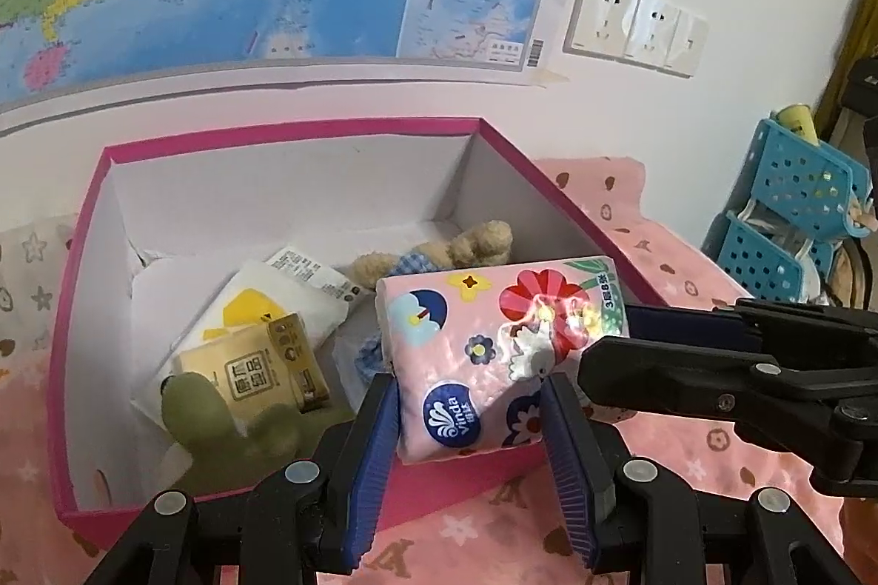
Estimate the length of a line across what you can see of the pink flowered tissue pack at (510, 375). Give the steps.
Physical size ~ 5.1 cm
Opposite edges: (495, 267), (520, 444)
Apparent size = sqrt((520 - 495)**2 + (444 - 267)**2) = 179 px
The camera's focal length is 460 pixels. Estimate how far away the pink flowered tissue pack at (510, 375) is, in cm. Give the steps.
Distance = focal length * physical size / apparent size = 460 * 5.1 / 179 = 13.1 cm
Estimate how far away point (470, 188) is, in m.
0.386
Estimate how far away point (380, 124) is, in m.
0.318
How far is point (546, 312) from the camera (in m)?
0.129
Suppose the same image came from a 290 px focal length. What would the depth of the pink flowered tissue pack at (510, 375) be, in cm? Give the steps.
Distance = focal length * physical size / apparent size = 290 * 5.1 / 179 = 8.3 cm
